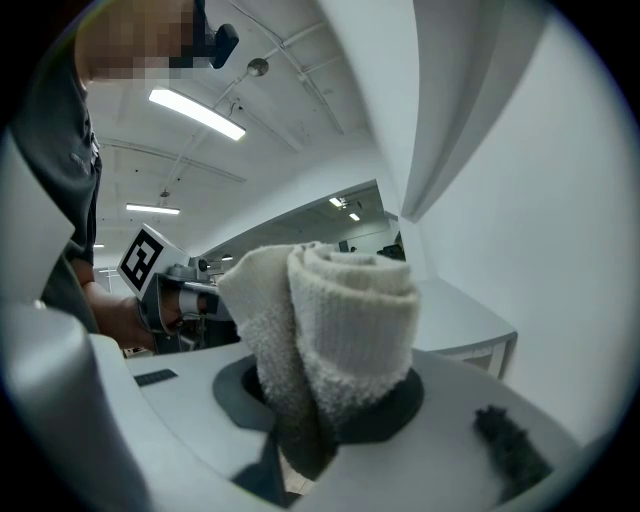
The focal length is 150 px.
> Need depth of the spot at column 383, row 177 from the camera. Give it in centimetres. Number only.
185.2
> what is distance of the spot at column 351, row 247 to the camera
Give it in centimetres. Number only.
657.5
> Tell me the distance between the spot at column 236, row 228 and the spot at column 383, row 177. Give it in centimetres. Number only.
336.2
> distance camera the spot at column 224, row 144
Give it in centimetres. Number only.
202.4
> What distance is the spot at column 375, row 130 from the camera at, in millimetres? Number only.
1412
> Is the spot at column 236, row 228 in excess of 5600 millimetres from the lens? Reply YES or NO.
NO
